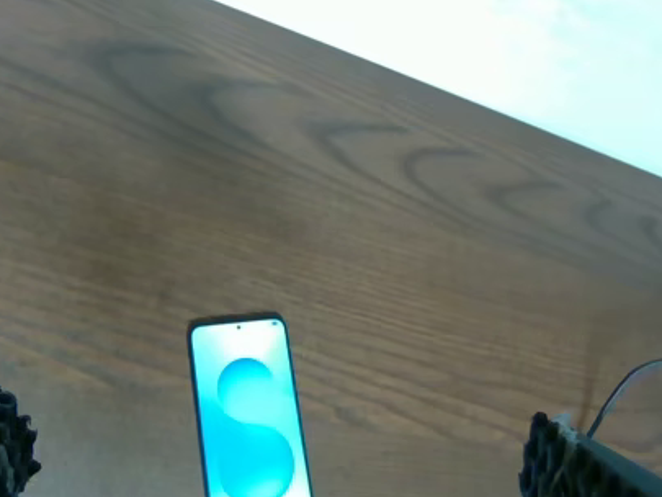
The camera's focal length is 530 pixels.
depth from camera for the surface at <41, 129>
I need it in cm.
~37.2 cm
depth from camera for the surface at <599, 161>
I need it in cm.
~66.0 cm
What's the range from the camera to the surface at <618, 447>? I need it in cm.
~52.9 cm
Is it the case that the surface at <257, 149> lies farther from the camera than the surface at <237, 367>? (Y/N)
Y
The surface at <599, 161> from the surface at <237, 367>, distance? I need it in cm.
~51.2 cm
